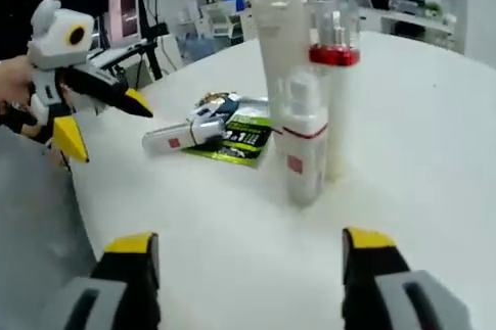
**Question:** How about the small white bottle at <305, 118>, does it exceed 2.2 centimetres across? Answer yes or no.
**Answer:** Yes.

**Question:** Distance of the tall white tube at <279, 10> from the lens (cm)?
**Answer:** 15.5 centimetres.

